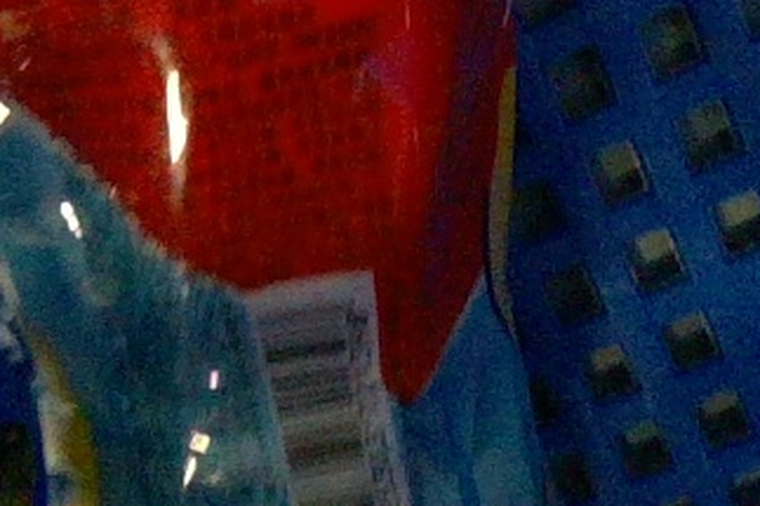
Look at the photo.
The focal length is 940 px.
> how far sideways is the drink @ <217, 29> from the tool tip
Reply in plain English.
Centering the tool tip on the drink @ <217, 29> calls for a sideways translation of 1.7 cm left.
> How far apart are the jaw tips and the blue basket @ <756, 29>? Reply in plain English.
The blue basket @ <756, 29> is located 7.4 cm from the end effector's fingertips.
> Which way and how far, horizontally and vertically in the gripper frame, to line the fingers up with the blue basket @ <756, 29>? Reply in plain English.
To center the blue basket @ <756, 29> on the tool axis, the gripper moves 4.8 cm right and 3.4 cm up.
